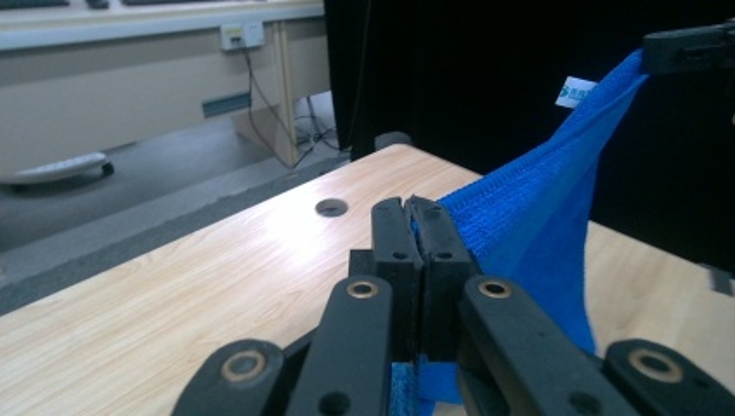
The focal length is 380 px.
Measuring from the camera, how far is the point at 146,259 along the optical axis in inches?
18.40

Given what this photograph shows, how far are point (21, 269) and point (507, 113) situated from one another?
5.724 ft

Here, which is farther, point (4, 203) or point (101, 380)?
point (4, 203)

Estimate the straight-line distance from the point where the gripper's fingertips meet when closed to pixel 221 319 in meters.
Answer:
0.344

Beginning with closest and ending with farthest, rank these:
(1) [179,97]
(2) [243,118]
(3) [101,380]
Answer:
(3) [101,380]
(1) [179,97]
(2) [243,118]

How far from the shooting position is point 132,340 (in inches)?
14.64

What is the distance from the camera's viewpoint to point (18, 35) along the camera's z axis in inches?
40.31

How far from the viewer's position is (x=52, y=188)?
5.413 ft

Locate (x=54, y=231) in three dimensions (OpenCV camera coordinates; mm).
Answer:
(-1190, 89, 1415)

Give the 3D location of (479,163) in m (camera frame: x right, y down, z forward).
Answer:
(0.451, -0.180, 1.528)

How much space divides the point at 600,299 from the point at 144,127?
148.3 cm

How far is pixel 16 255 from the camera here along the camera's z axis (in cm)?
130.4

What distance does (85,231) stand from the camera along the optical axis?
141.8 centimetres

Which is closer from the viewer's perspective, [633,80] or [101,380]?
[633,80]

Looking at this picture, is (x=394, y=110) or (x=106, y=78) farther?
(x=394, y=110)

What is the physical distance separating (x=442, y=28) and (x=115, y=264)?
144.1 centimetres

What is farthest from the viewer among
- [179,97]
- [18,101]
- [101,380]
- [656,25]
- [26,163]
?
[179,97]

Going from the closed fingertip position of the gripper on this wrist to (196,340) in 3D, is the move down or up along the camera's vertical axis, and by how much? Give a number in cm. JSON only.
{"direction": "down", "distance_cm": 12.5}

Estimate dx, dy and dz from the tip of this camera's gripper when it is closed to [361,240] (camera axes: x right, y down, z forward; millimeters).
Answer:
(-19, 36, 394)

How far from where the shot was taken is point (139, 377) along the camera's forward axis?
341mm

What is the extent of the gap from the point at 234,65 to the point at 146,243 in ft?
2.481

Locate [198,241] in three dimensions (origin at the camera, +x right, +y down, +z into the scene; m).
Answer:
(-0.226, 0.045, 0.498)

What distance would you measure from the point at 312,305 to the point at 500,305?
36.8cm

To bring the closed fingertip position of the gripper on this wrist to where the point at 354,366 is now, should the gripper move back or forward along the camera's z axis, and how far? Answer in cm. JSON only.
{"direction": "back", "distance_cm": 6.0}

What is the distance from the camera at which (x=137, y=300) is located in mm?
414

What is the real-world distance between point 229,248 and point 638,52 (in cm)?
46.2

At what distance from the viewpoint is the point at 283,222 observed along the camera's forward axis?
53.5 centimetres
